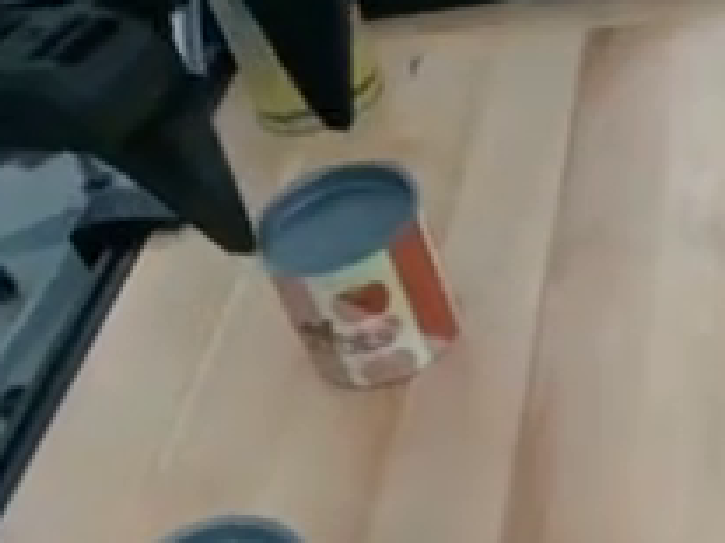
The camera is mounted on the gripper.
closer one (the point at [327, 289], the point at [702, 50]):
The point at [327, 289]
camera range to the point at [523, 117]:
54.1 cm
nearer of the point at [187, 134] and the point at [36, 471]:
The point at [187, 134]
